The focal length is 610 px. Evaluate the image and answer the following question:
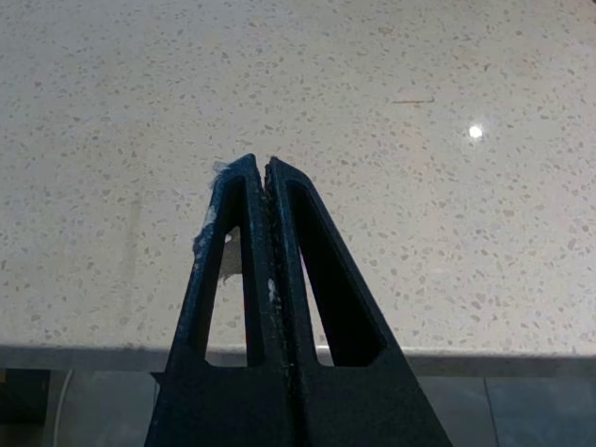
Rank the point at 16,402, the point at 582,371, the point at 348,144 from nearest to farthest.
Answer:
the point at 582,371 < the point at 348,144 < the point at 16,402

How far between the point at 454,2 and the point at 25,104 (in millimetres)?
289

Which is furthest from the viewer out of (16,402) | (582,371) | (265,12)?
(16,402)

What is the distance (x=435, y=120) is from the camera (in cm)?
36.7

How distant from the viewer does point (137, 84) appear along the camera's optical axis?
0.353 m

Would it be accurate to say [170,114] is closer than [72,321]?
No

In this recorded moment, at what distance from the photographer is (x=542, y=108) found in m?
0.383

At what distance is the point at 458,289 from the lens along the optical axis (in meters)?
0.313

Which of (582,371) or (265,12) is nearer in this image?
(582,371)

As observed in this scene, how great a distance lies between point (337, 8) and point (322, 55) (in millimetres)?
46

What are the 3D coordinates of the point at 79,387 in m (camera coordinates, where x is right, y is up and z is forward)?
(-0.405, -0.303, 1.084)

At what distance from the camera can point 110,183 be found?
1.038 ft

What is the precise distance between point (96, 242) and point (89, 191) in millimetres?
31

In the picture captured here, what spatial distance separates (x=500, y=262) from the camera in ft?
1.065

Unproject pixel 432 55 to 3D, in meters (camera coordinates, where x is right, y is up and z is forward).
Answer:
(0.082, 0.106, 0.395)

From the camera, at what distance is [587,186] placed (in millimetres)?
357

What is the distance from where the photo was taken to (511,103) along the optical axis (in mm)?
382

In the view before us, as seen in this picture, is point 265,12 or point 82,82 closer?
point 82,82

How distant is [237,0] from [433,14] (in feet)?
0.426

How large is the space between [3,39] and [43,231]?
14.6 cm

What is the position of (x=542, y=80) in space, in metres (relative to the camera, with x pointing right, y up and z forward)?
(0.147, 0.088, 0.396)

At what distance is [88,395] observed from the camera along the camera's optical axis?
42.82 inches

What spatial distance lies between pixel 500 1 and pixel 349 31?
0.362 feet
